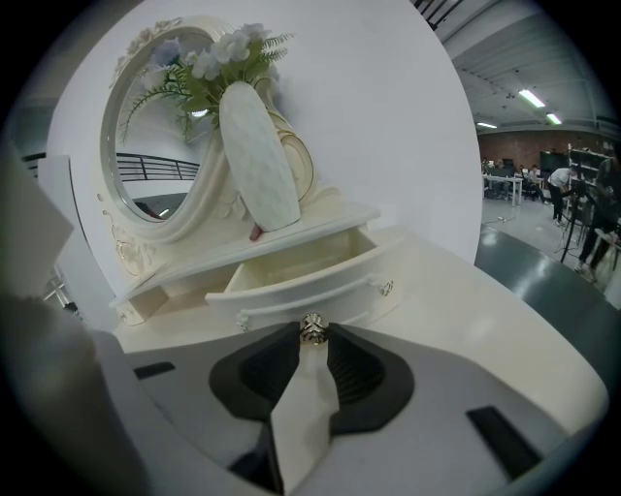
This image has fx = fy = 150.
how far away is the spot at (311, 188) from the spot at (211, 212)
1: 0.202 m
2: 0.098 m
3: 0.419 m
1
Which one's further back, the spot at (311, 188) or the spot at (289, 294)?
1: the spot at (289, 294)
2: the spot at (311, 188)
2
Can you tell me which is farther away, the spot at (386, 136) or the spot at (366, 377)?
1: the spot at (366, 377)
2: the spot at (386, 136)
2
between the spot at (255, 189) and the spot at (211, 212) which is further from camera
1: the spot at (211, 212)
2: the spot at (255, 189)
1
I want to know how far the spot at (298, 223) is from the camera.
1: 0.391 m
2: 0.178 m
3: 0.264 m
2
